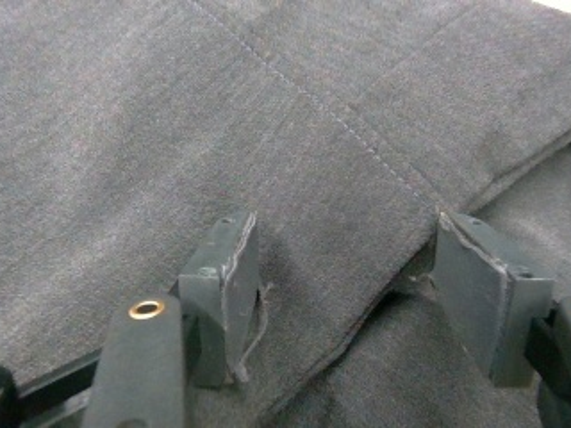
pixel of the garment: [202, 134]
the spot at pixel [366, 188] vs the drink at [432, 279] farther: not in view
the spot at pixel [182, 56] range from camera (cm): 18.3
